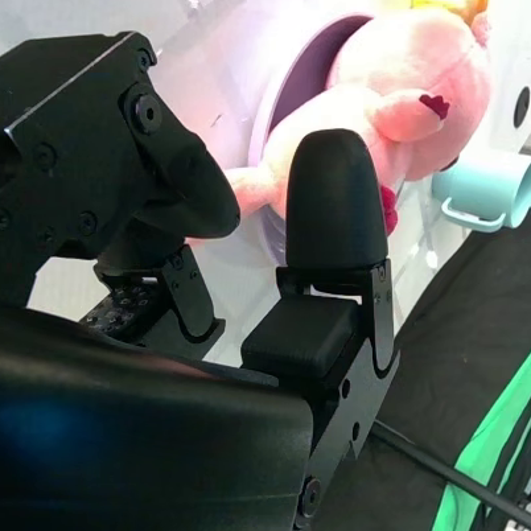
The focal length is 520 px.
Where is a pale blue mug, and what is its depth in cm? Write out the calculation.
Position in the image: (493, 185)
Endpoints: (477, 232), (489, 148)
Size in the image = sqrt((489 - 477)^2 + (232 - 148)^2) = 85 px
Real size ≈ 8.9 cm
Depth = focal length * real size / size in the image = 520 * 8.9 / 85 = 54.4 cm
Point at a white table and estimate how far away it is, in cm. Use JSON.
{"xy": [98, 8], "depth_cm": 23.2}
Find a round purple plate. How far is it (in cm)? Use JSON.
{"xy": [293, 87], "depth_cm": 34.3}
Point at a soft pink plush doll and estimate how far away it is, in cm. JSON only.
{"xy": [408, 93], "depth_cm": 27.1}
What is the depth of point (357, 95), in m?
0.299
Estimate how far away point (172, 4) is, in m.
0.263
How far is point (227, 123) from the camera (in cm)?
32.2
